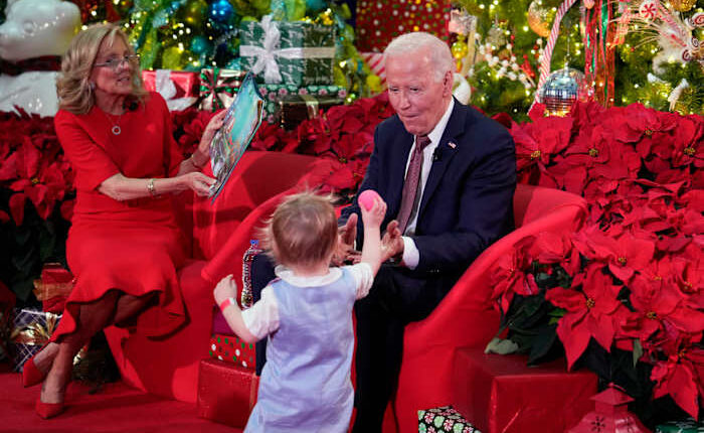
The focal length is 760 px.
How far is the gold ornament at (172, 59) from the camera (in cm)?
624.2
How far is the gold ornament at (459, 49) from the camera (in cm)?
648.0
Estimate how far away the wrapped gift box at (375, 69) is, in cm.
724.2
